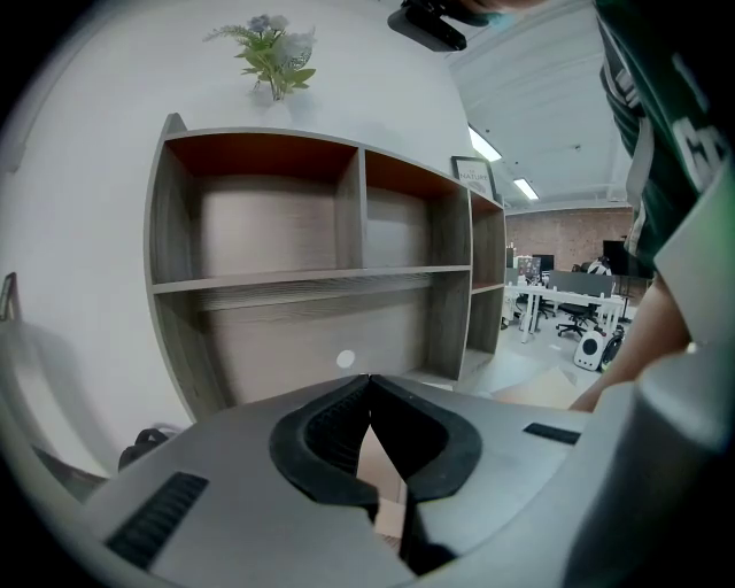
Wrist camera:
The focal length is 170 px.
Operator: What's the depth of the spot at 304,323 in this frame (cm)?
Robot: 37.0 cm
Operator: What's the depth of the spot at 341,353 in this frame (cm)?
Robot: 42.5 cm
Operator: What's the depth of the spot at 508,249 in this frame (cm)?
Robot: 237.8 cm
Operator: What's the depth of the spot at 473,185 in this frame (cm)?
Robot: 54.0 cm
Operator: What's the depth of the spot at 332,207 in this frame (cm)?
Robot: 37.1 cm
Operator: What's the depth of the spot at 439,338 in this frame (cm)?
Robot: 54.1 cm
